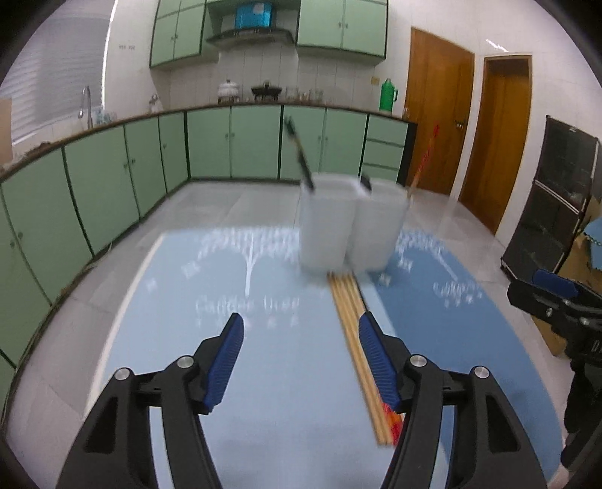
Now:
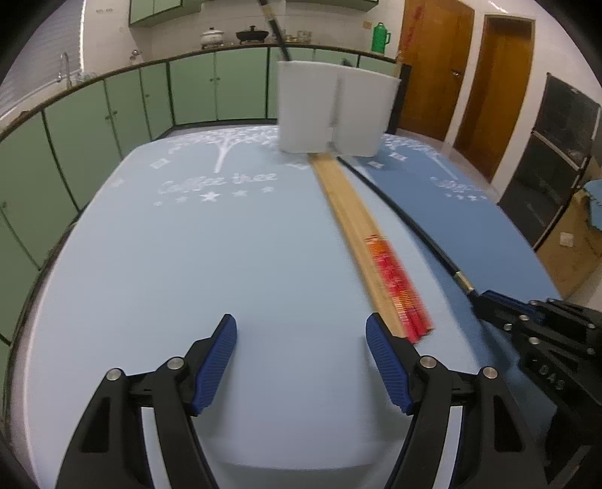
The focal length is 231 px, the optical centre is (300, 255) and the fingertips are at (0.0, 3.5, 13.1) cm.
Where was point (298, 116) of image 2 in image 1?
[318, 240]
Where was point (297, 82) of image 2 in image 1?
[319, 214]
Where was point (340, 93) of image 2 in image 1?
[356, 220]
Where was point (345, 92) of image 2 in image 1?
[361, 219]
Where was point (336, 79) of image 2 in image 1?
[353, 210]
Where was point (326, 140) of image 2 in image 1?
[342, 256]
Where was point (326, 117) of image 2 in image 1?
[343, 240]
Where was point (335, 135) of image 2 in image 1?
[350, 250]
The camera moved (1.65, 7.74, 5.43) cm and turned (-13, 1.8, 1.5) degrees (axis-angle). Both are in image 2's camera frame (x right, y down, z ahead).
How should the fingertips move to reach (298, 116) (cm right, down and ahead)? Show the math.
Same point in image 1: (318, 240)
Lens distortion: too large to triangulate
Estimated depth ≈ 23.7 cm
Right of the camera ≈ -0.3 cm
Down from the camera ≈ -16.5 cm
Offset = (right, down, depth) - fingertips = (-0.3, -16.5, 23.7) - (0.0, 3.5, 13.1) = (-0.3, -20.0, 10.6) cm
Between the fingers? no
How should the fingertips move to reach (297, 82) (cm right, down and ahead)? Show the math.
Same point in image 1: (319, 214)
Lens distortion: too large to triangulate
Estimated depth ≈ 20.2 cm
Right of the camera ≈ -0.3 cm
Down from the camera ≈ -19.1 cm
Offset = (right, down, depth) - fingertips = (-0.3, -19.1, 20.2) - (0.0, 3.5, 13.1) = (-0.3, -22.6, 7.1) cm
Between the fingers? no
